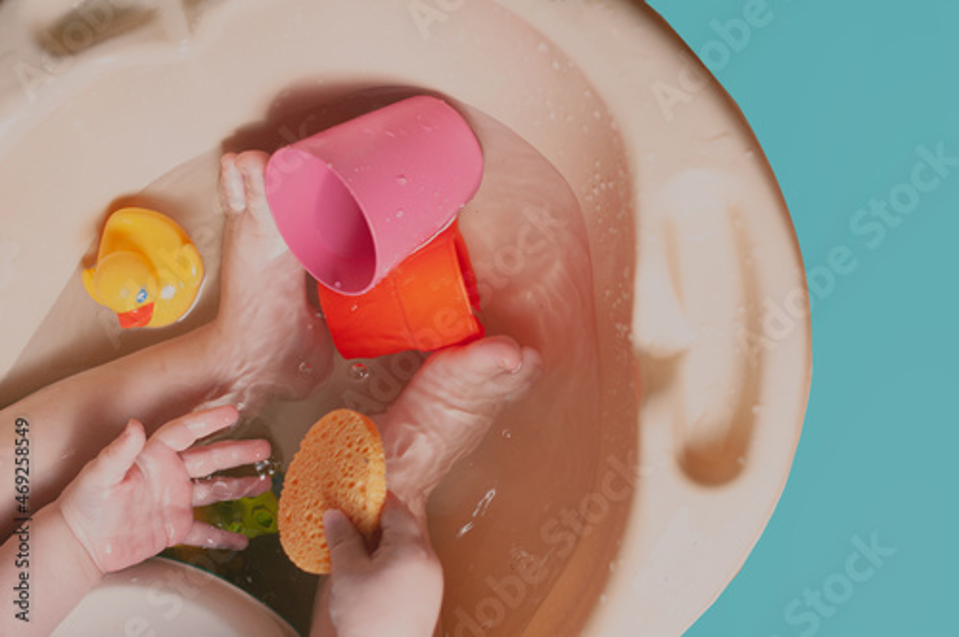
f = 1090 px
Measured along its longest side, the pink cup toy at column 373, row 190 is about 0.09 metres.
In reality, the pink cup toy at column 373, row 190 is 0.06 metres wide.
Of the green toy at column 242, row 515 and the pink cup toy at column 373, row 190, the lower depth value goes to the pink cup toy.
